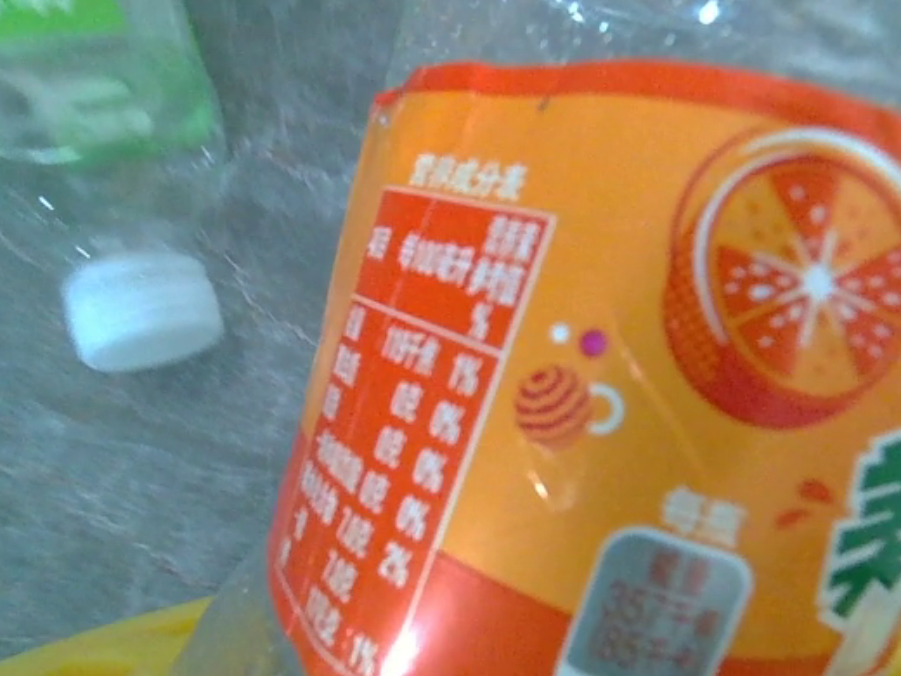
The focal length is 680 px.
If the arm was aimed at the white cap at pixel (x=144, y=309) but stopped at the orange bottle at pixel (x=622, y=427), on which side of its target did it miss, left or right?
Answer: right
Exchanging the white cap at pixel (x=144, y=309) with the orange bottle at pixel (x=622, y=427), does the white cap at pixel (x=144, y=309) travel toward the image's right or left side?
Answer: right
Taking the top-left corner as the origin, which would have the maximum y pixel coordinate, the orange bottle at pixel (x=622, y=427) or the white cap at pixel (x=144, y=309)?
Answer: the orange bottle
